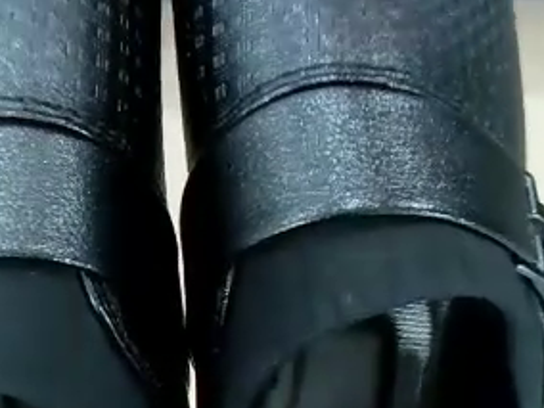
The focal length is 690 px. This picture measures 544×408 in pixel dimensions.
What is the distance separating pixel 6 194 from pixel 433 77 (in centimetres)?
7.2

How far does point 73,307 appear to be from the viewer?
99 mm

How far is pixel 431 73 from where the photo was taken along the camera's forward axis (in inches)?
4.57

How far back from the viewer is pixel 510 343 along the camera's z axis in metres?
0.11

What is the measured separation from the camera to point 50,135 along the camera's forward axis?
10.8 cm

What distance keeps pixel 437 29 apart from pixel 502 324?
52 mm

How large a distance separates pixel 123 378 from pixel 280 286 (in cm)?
2.8

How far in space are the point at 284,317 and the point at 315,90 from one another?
0.04 m

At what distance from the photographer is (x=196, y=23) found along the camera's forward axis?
130mm

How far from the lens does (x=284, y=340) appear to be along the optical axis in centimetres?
10.2

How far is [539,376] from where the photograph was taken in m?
0.11

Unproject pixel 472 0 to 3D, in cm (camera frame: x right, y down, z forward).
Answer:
(3.8, -3.9, 12.4)

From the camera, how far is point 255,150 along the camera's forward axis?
0.11 m

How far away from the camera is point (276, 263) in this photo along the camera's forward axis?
0.11 meters

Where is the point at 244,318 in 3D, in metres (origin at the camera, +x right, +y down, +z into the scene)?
(-0.004, 0.018, 0.107)

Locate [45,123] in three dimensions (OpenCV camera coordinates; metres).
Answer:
(-0.036, -0.014, 0.108)

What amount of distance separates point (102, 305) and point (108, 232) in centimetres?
1.2

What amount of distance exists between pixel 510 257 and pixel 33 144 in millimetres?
79
